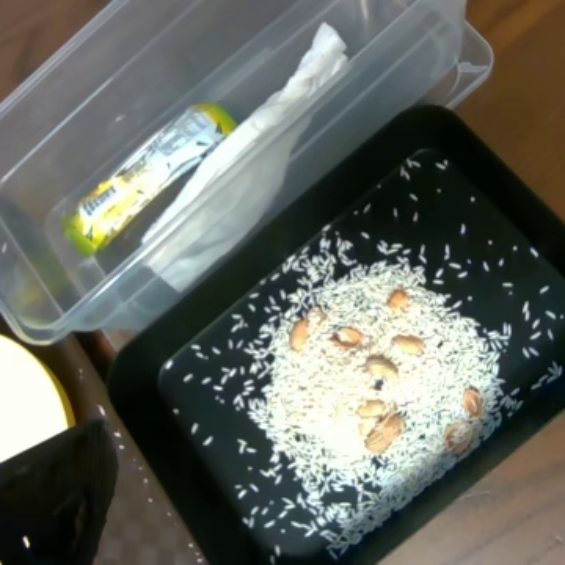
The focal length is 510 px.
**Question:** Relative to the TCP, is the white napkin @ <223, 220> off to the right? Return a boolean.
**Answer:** false

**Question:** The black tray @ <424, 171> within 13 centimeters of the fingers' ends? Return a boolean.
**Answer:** false

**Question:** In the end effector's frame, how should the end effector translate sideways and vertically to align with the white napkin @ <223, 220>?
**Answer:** left: 8.3 centimeters / down: 2.3 centimeters

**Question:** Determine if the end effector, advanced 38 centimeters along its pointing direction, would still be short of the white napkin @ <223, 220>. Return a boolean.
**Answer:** false

